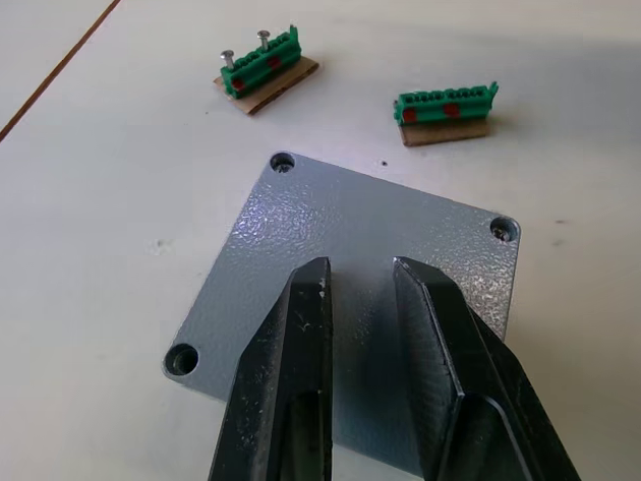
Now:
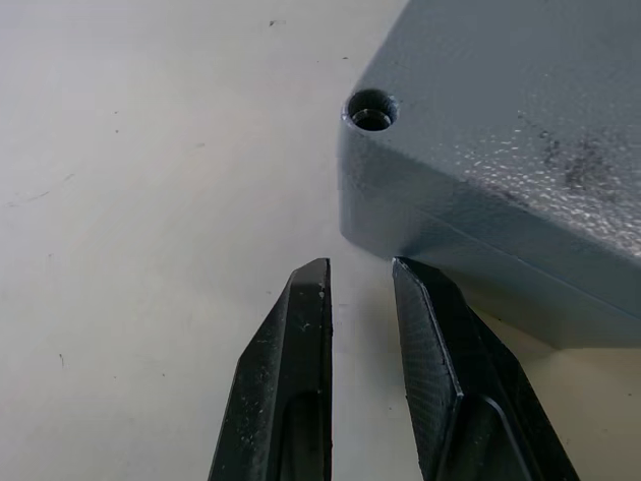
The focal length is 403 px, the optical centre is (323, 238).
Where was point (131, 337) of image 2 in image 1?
out of view
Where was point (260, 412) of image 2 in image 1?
on the gripper
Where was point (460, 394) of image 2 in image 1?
on the gripper
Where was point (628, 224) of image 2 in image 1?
out of view
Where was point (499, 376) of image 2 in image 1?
on the gripper
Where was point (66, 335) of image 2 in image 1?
out of view
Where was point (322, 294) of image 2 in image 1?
on the gripper
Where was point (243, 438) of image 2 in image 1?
on the gripper
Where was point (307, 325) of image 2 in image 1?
on the gripper
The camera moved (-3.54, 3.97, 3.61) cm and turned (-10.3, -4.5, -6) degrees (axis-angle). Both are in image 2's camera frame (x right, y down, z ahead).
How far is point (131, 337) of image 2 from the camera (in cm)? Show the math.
In image 1: out of view, so can't triangulate
Depth ≈ 10.6 cm
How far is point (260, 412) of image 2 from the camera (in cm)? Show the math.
In image 1: it moves with the camera, so can't triangulate
Depth ≈ 5.8 cm
